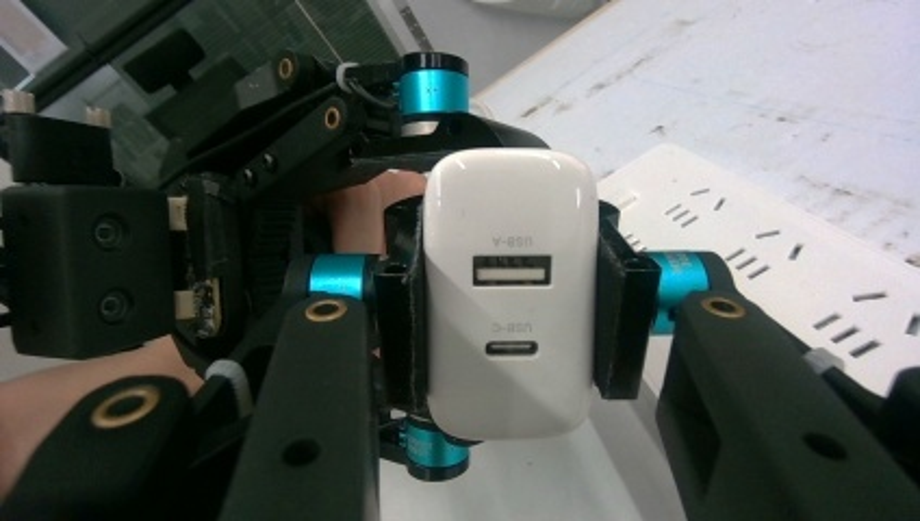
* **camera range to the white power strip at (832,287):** 5.9 in
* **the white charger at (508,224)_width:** 1.2 in
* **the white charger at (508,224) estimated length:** 2.1 in
